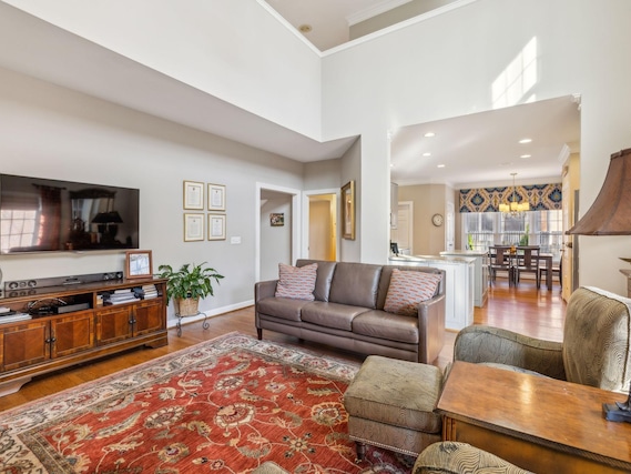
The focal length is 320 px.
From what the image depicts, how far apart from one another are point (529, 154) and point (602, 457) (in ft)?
20.1

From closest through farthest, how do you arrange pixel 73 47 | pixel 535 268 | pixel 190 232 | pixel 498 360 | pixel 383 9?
pixel 498 360
pixel 73 47
pixel 190 232
pixel 383 9
pixel 535 268

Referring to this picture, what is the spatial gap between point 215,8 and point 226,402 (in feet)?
12.0

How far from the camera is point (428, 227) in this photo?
877cm

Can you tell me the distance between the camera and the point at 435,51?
3924 millimetres

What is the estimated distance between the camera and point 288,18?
5506 mm

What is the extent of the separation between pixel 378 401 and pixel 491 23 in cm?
404

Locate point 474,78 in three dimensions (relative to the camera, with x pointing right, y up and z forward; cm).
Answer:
(177, 177, 371)

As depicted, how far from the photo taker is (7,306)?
2.54 meters

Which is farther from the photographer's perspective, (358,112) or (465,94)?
(358,112)

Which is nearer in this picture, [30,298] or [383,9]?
[30,298]

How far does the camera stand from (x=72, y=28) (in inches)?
86.6

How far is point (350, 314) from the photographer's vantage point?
121 inches

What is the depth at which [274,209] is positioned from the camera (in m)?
6.77

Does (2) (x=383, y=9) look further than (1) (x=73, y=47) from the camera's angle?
Yes

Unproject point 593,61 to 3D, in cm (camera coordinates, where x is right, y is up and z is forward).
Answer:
(262, 166, 319)

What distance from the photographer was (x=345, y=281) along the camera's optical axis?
11.9 ft

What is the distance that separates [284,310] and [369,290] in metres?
0.93

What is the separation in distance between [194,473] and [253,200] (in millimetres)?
4125

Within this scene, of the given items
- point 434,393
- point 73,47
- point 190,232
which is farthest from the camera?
point 190,232

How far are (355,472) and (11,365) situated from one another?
2632mm

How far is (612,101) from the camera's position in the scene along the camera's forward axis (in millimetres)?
3143

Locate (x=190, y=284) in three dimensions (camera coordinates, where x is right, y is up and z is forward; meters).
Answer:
(-1.55, -0.59, 3.91)
